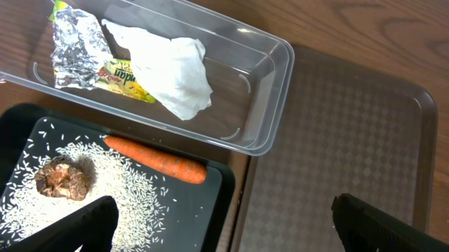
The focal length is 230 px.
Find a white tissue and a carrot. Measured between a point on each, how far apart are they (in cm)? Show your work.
White tissue: at (169, 71), depth: about 29.0 cm
Carrot: at (177, 166), depth: about 28.3 cm
Difference in the image plane: about 12.2 cm
Depth difference = 29.0 - 28.3 = 0.7 cm
Distance = sqrt(difference in the image plane^2 + depth difference^2) = sqrt(12.2^2 + 0.7^2) = 12.2 cm
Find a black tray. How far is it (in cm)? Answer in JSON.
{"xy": [203, 199], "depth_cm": 30.9}
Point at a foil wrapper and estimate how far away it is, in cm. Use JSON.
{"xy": [81, 54], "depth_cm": 28.2}
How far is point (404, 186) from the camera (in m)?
0.366
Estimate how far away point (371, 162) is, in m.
0.360
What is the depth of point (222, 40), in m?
0.280
